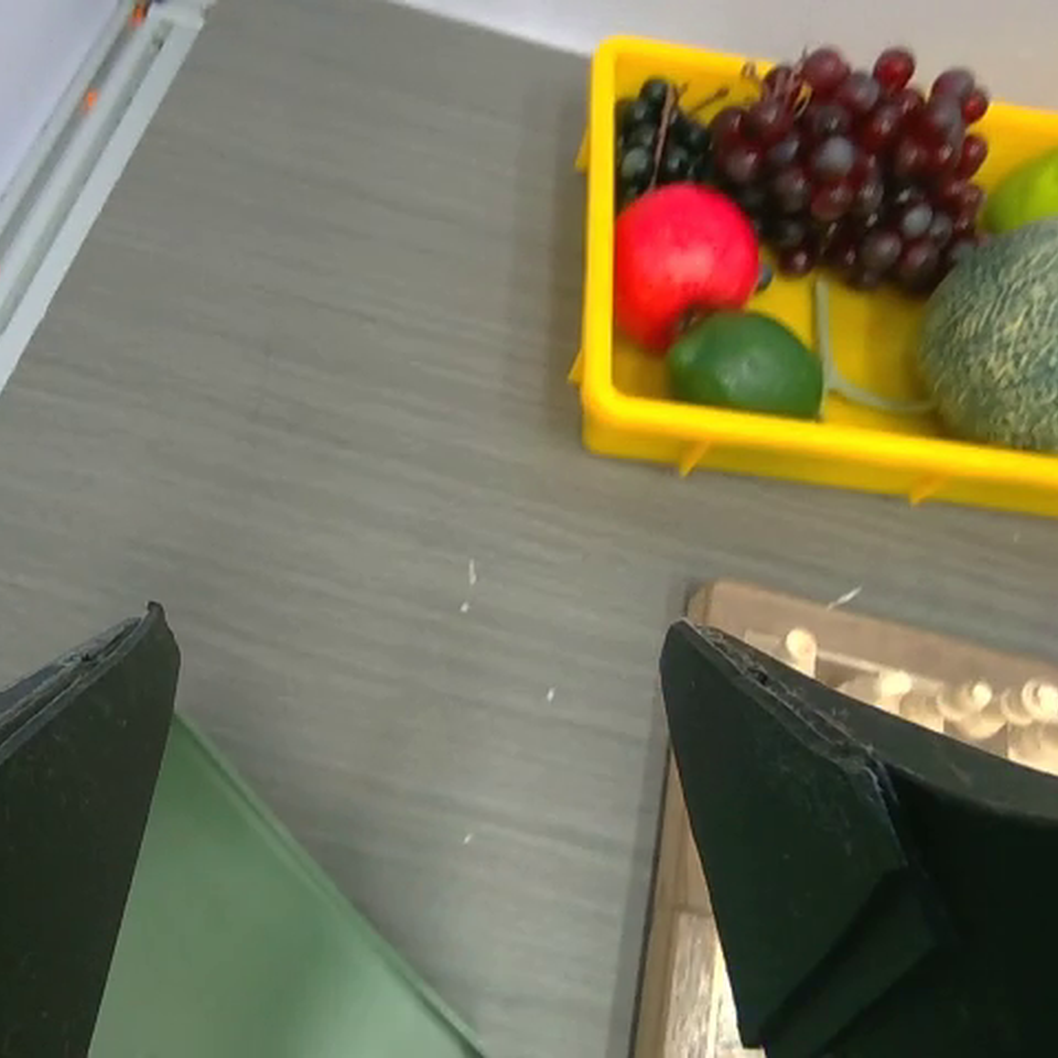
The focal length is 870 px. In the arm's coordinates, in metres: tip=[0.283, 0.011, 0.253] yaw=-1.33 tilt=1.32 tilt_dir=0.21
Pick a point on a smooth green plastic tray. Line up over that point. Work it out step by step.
Smooth green plastic tray: pixel (243, 957)
Going straight down, the gripper lands at: (359, 818)
Gap right in the picture ≈ -0.043 m
Gap up in the picture ≈ -0.053 m
Picture right, in the arm's axes = (cos(yaw), sin(yaw)) = (cos(-1.33), sin(-1.33)) = (0.238, -0.971)
Picture up, in the arm's axes = (-sin(yaw), cos(yaw)) = (0.971, 0.238)
Move = gap right × picture right + gap up × picture up = -0.043 × (0.238, -0.971) + (-0.053) × (0.971, 0.238) = (-0.062, 0.029) m
Goal = tip + move = (0.283, 0.011) + (-0.062, 0.029) = (0.221, 0.040) m
Distance to move = √((-0.062)² + 0.029²) = 0.068 m
Lined up already (within 0.02 m)? 0.068 ≥ 0.02, so no
